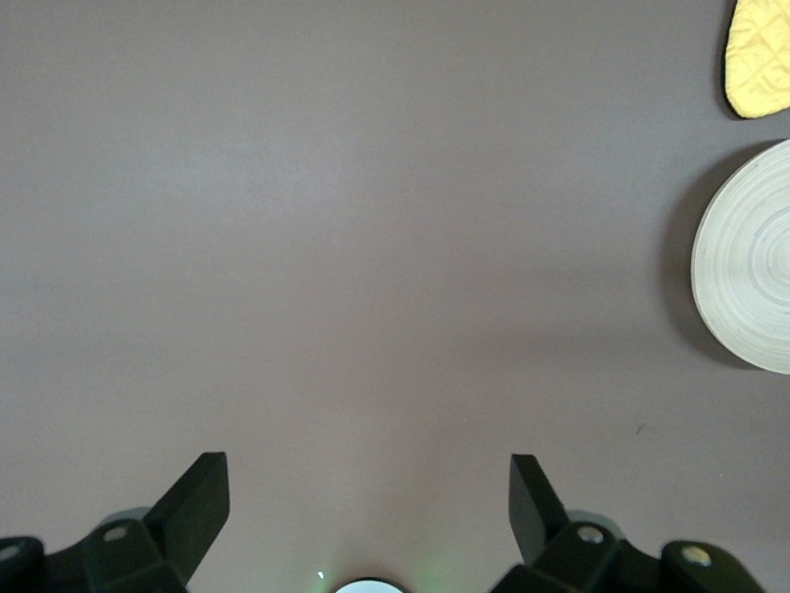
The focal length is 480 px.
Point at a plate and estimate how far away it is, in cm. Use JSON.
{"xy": [742, 243], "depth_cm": 60.0}
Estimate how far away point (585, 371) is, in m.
0.656
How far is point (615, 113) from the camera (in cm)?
59.4
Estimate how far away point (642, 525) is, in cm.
69.5
